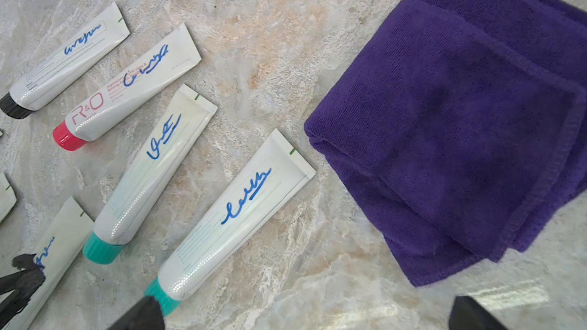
closer to viewer the purple cloth @ column 461, row 139 vs the toothpaste tube @ column 173, row 55	The purple cloth
the toothpaste tube @ column 173, row 55 breadth	3.6 centimetres
length estimate for the toothpaste tube @ column 173, row 55	16.0 centimetres
